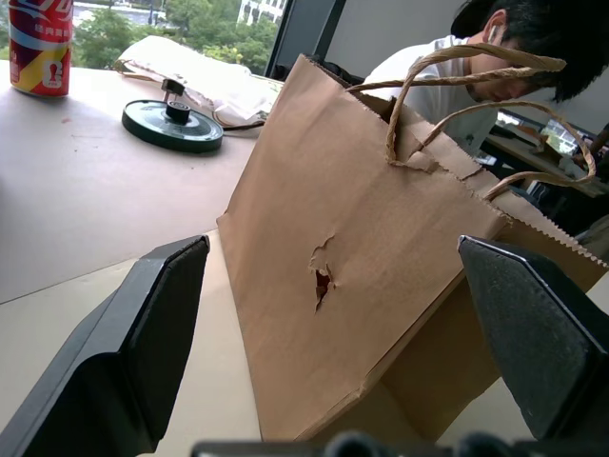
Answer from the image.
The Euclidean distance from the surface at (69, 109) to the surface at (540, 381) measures 45.8 cm.
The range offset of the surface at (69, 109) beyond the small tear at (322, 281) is 21.9 cm.
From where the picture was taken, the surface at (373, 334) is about 13.2 cm away.
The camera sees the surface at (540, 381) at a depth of 7.1 cm.
